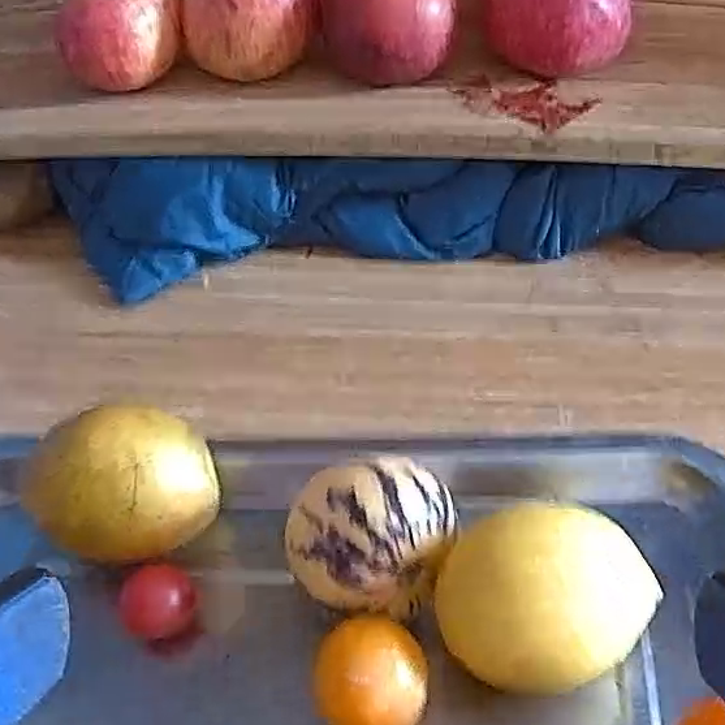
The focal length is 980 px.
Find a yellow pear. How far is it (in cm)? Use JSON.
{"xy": [124, 483], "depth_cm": 30.1}
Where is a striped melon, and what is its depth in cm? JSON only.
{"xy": [371, 535], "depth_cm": 28.1}
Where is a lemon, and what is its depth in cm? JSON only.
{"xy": [540, 596], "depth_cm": 26.4}
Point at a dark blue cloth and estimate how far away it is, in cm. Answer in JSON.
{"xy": [501, 216], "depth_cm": 45.8}
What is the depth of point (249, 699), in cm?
29.2
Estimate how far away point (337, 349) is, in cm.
41.9
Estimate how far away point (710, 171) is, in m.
0.440
